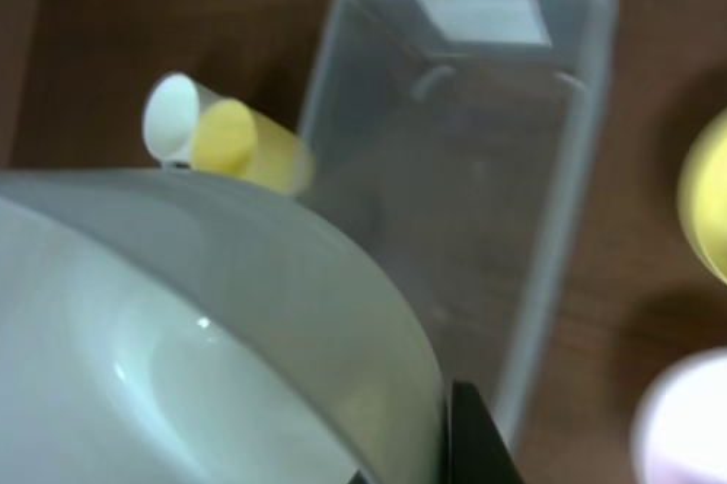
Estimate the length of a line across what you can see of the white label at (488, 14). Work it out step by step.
Actual size: about 8.0 cm
Endpoints: (426, 11), (541, 17)
Size in the image = sqrt((541 - 426)^2 + (17 - 11)^2) = 115 px
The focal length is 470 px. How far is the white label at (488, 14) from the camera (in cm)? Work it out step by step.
Distance = focal length * actual size / size in the image = 470 * 8.0 / 115 = 32.7 cm
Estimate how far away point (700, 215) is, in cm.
27.6
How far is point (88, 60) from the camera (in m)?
0.66
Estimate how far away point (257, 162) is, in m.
0.37
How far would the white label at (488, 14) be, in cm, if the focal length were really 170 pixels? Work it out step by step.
Distance = focal length * actual size / size in the image = 170 * 8.0 / 115 = 11.8 cm
